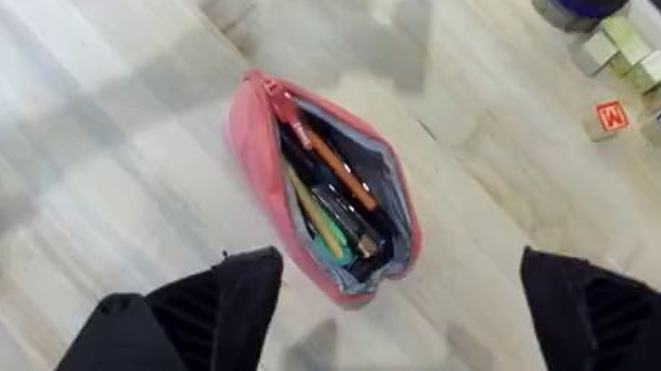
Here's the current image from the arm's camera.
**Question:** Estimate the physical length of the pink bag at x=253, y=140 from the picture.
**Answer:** About 19.6 cm

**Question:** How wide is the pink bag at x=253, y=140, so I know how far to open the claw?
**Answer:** About 11.2 cm

